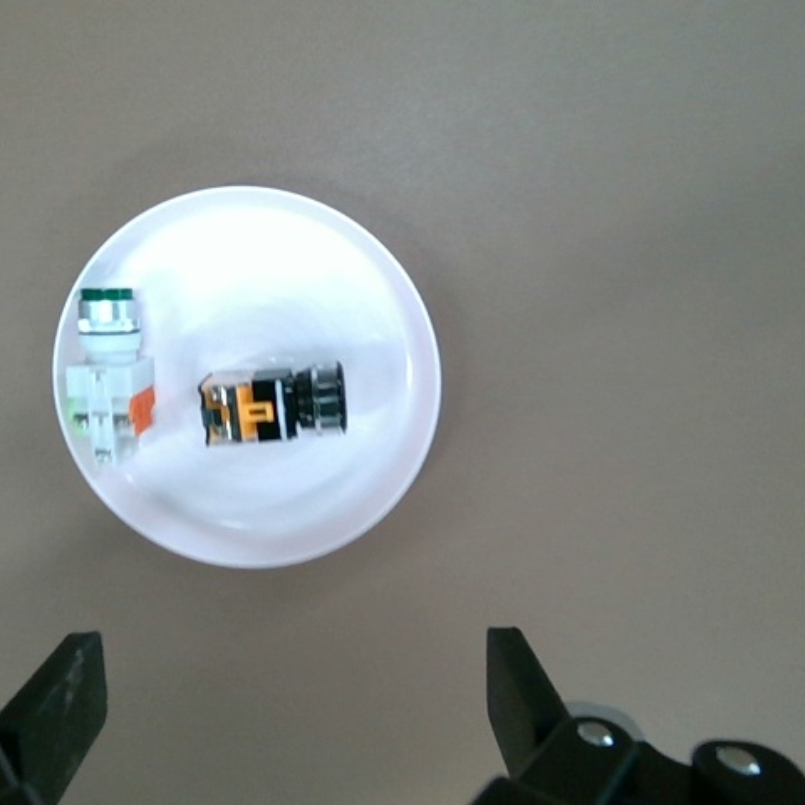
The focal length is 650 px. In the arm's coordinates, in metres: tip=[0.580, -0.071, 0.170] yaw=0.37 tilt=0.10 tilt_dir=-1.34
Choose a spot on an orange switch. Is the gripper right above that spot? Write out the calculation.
Orange switch: at (274, 405)
Where the gripper would land: (317, 450)
Gap right in the image: about -0.017 m
Gap up in the image: about 0.031 m
Image right, in the arm's axes = (cos(yaw), sin(yaw)) = (cos(0.37), sin(0.37)) = (0.932, 0.362)
Image up, in the arm's axes = (-sin(yaw), cos(yaw)) = (-0.362, 0.932)
Move = gap right * image right + gap up * image up = -0.017 * (0.932, 0.362) + 0.031 * (-0.362, 0.932) = (-0.027, 0.023) m
New position = tip + move = (0.580, -0.071) + (-0.027, 0.023) = (0.553, -0.048) m
Length of the move = sqrt((-0.027)^2 + 0.023^2) = 0.035 m
Lined up (within 0.02 m)? 0.035 >= 0.02, so no
